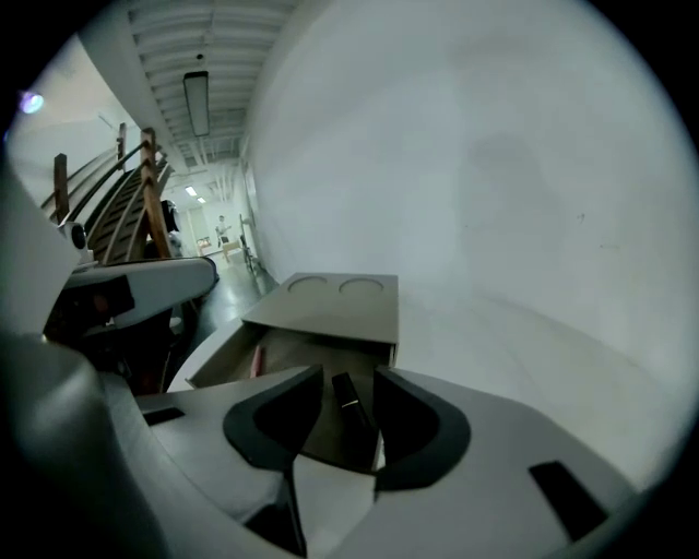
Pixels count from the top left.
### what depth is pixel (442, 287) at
424 mm.

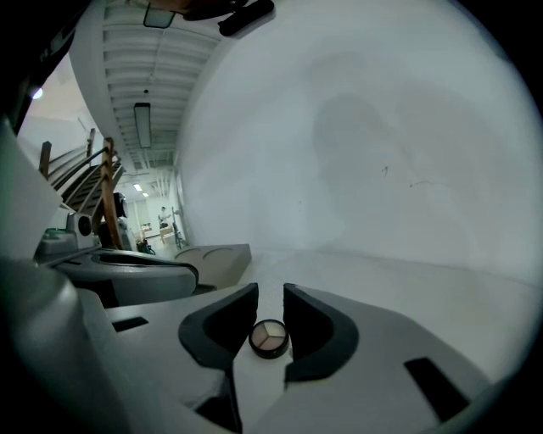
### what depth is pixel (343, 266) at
290 mm.

